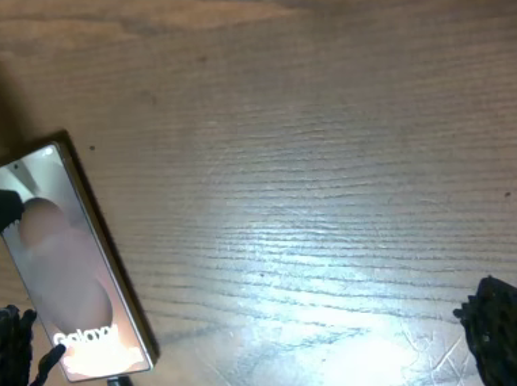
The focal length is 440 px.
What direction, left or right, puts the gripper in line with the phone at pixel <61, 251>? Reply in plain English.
Left, as far as I can tell.

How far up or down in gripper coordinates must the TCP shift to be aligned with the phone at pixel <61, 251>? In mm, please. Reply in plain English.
Move 96 millimetres down.

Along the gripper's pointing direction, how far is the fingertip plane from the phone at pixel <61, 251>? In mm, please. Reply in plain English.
Looks like 170 millimetres.

